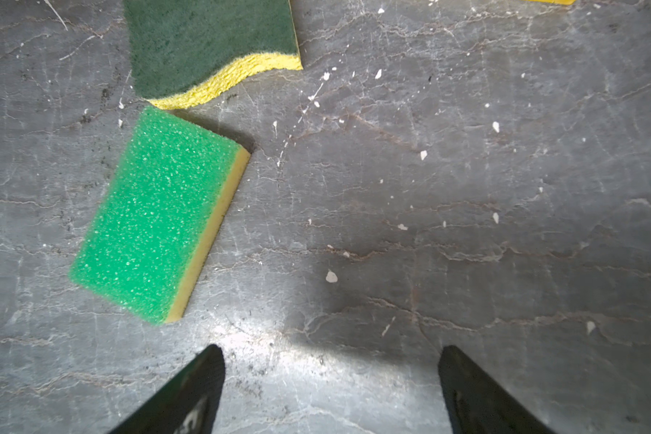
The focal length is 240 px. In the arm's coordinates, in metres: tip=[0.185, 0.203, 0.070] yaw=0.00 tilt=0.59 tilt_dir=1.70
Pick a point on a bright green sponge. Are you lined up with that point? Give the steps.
Bright green sponge: at (158, 213)
Where the gripper would land: (339, 312)
Error right in the image ≈ -0.111 m
Error up in the image ≈ 0.059 m
Image right, in the arm's axes = (cos(yaw), sin(yaw)) = (cos(0.00), sin(0.00)) = (1.000, 0.000)
Image up, in the arm's axes = (-sin(yaw), cos(yaw)) = (0.000, 1.000)
Move = error right · image right + error up · image up = -0.111 · (1.000, 0.000) + 0.059 · (0.000, 1.000) = (-0.111, 0.059) m
Target = tip + move = (0.185, 0.203) + (-0.111, 0.059) = (0.074, 0.262) m
Distance to move = √((-0.111)² + 0.059²) = 0.126 m
Lined up (within 0.02 m)? 0.126 ≥ 0.02, so no
